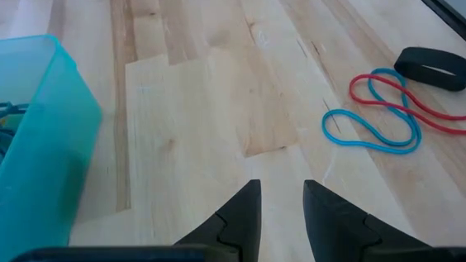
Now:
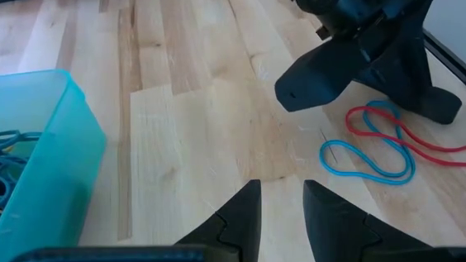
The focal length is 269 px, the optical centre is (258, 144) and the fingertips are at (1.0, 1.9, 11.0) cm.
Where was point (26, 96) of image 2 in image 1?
[13, 64]
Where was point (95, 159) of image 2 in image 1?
[90, 130]
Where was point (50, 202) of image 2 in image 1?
[44, 173]
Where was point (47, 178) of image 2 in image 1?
[39, 148]
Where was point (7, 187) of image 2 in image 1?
[1, 159]
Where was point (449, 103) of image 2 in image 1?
[457, 71]
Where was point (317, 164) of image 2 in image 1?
[319, 134]
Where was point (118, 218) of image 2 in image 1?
[116, 189]
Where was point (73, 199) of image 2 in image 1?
[68, 171]
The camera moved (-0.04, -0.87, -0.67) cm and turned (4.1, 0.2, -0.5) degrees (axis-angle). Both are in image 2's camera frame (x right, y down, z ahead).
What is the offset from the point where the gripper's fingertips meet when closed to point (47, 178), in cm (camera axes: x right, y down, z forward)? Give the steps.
Same point in image 1: (39, 148)
Lens distortion: small
Without the rotation = (39, 148) rotated by (-4.1, -0.2, 0.5) degrees = (37, 165)
Disparity in y = 165 - 178 = -13 px
Pixels from centre = 165 - 144 = 21 px
Depth = (focal length * move down - pixels from centre * move ahead) / disparity = (269 * (-0.87) - 21 * (-0.67)) / (-13) = (-234.03 - (-14.07)) / (-13) = -219.96 / (-13) = 16.9 cm
Right of the camera: about -13.5 cm
Down from the camera: about 2.1 cm
From the fingertips = (right, down, depth) - fingertips = (-13.5, 2.1, 16.9) - (1.0, 1.9, 11.0) = (-14.5, 0.2, 5.9) cm
Between the fingers? no
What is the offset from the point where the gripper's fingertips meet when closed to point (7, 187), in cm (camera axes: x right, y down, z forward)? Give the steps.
Same point in image 1: (1, 159)
Lens distortion: small
Without the rotation = (1, 159) rotated by (-4.1, -0.2, 0.5) degrees = (-3, 176)
Disparity in y = 176 - 187 = -11 px
Pixels from centre = 176 - 144 = 32 px
Depth = (focal length * move down - pixels from centre * move ahead) / disparity = (269 * (-0.87) - 32 * (-0.67)) / (-11) = (-234.03 - (-21.44)) / (-11) = -212.59 / (-11) = 19.3 cm
Right of the camera: about -18.3 cm
Down from the camera: about 3.1 cm
From the fingertips = (right, down, depth) - fingertips = (-18.3, 3.1, 19.3) - (1.0, 1.9, 11.0) = (-19.3, 1.2, 8.3) cm
Between the fingers? no
